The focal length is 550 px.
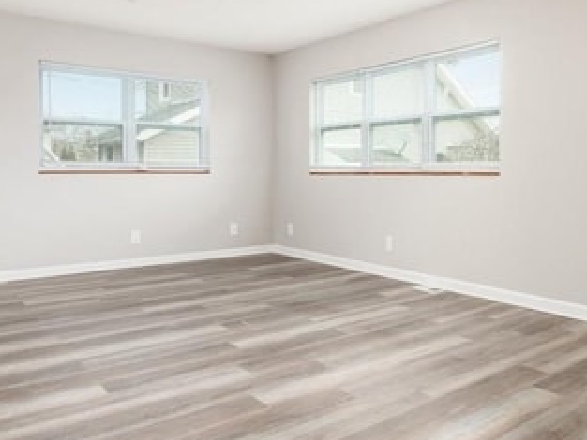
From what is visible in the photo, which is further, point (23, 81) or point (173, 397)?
point (23, 81)

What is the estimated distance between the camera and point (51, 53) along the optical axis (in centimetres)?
540

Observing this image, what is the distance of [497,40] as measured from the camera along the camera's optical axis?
3.85 metres

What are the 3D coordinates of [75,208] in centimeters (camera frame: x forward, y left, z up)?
(561, 201, 11)

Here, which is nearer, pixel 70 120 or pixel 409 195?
pixel 409 195

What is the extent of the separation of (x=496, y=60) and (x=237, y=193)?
11.3 ft

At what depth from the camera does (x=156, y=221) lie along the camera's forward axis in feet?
19.8

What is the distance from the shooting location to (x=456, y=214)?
425 cm

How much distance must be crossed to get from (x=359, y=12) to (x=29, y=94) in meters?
3.05

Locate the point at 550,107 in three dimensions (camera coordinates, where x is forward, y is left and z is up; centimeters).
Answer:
(347, -174, 76)

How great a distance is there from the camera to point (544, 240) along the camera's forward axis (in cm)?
354

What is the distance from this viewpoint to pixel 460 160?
4.33 meters

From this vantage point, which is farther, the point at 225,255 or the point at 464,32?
the point at 225,255

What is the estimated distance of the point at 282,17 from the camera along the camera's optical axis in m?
4.93

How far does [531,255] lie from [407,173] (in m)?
1.45

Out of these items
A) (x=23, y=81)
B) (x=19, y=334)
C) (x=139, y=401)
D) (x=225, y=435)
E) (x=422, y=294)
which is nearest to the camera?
(x=225, y=435)

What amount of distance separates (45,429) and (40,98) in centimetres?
396

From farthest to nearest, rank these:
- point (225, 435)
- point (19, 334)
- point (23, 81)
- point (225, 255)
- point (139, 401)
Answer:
point (225, 255) > point (23, 81) > point (19, 334) > point (139, 401) > point (225, 435)

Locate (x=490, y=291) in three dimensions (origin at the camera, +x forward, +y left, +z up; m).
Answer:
(3.95, -1.48, -0.54)

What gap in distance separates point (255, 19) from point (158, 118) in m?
1.65

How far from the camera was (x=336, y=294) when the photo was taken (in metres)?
4.29

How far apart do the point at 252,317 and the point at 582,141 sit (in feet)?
8.01

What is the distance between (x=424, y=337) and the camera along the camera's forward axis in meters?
3.10
